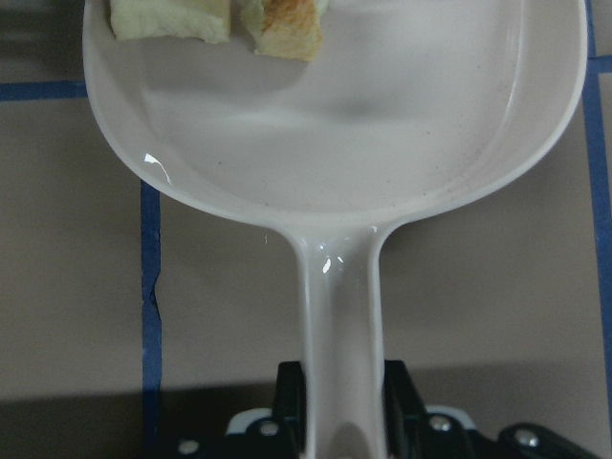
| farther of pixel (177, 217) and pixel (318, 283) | pixel (177, 217) |
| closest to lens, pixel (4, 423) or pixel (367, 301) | pixel (367, 301) |
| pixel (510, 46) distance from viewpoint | 22.6 cm |
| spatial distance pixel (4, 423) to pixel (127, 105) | 17.4 cm |
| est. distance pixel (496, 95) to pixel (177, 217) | 17.6 cm |
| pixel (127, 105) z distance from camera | 21.7 cm |
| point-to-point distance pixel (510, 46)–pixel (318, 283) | 16.3 cm |
